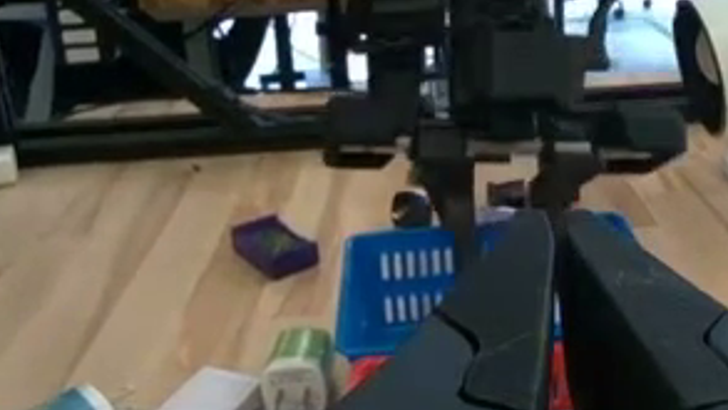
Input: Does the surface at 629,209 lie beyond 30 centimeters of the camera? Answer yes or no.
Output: Yes.
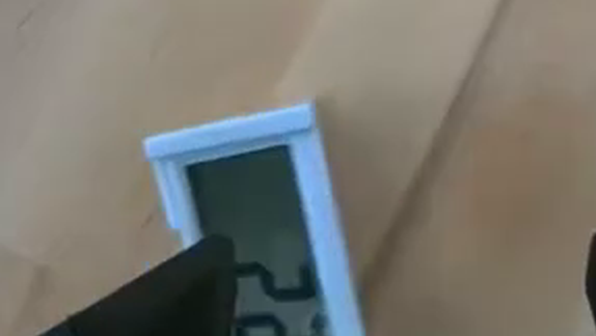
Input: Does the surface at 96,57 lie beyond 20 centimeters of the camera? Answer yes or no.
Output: No.
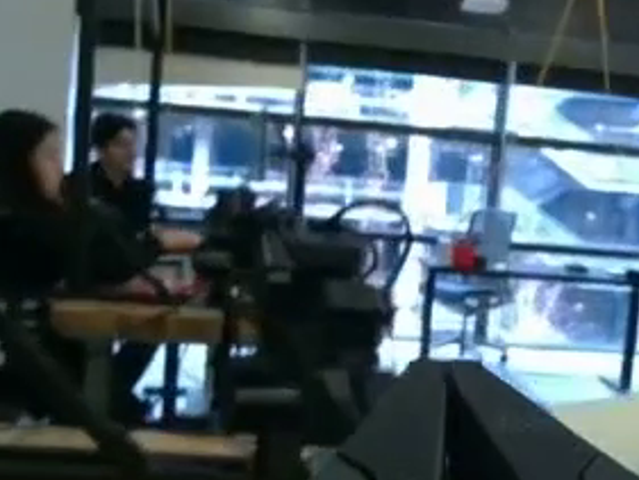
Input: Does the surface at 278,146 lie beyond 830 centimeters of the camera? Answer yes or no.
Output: No.
